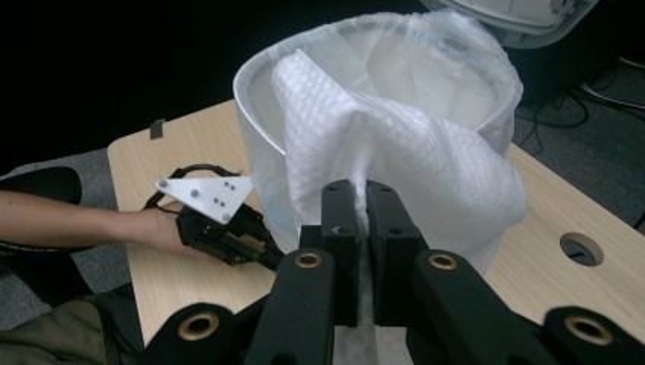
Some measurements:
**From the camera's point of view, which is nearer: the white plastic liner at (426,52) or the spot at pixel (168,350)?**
The spot at pixel (168,350).

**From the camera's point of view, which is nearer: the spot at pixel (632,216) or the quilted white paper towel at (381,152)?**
The quilted white paper towel at (381,152).

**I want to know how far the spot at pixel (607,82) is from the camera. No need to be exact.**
1.78 meters.

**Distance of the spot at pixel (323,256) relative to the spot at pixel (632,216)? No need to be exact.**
1.66 meters.

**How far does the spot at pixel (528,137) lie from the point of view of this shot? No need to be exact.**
1.53 meters.

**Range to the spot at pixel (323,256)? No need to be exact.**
0.07 meters.

